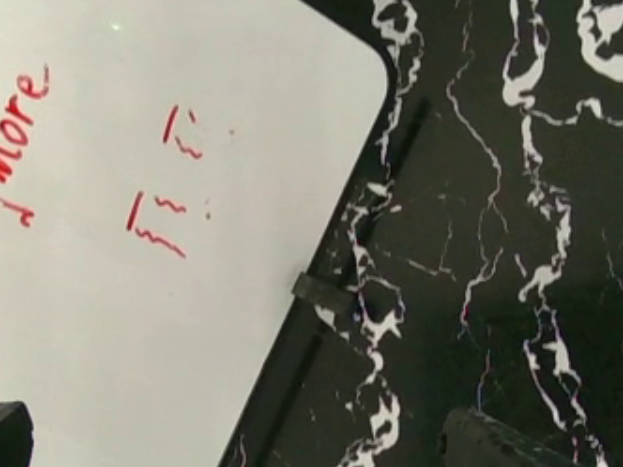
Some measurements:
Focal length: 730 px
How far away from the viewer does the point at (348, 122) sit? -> 15.4 inches.
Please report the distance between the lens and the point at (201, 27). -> 13.7 inches.
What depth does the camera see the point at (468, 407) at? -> 14.1 inches.
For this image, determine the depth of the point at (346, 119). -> 15.4 inches.
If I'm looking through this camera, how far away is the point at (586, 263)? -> 13.9 inches.
